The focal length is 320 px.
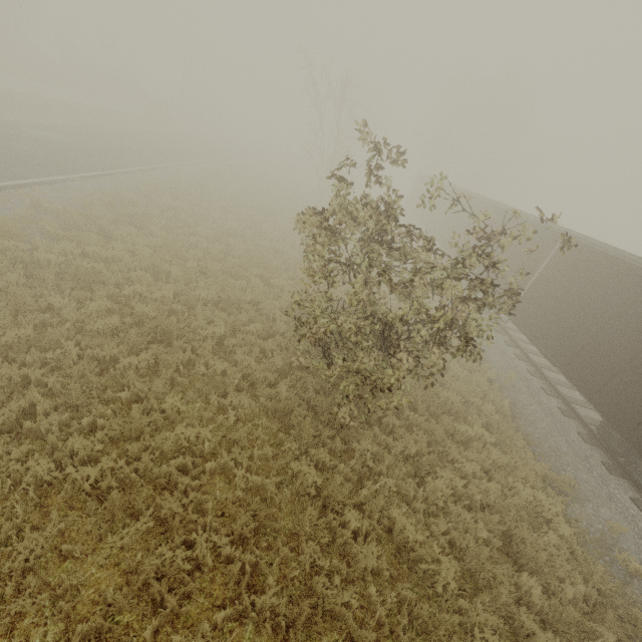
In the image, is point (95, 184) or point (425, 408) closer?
point (425, 408)

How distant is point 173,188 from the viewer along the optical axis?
17828 millimetres

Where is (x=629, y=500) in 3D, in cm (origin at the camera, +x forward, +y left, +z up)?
(798, -766, -445)

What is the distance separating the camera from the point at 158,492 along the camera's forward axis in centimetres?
518

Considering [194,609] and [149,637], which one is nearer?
[149,637]

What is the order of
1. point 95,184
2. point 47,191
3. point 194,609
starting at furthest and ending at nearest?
point 95,184 > point 47,191 > point 194,609

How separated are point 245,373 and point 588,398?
9764 millimetres

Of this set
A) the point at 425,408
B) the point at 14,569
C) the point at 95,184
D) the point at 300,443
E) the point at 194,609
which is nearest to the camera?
the point at 14,569

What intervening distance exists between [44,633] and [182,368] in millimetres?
4297

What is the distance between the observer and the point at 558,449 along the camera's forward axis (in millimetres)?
9031

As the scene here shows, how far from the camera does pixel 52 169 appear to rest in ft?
45.8

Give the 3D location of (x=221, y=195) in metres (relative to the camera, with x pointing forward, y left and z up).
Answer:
(20.61, 6.41, 8.08)

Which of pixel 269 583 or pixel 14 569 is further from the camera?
pixel 269 583

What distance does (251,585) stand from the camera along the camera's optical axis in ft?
15.0

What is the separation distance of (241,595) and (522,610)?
447 cm

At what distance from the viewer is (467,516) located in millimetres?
6328

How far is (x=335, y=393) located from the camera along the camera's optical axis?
820 centimetres
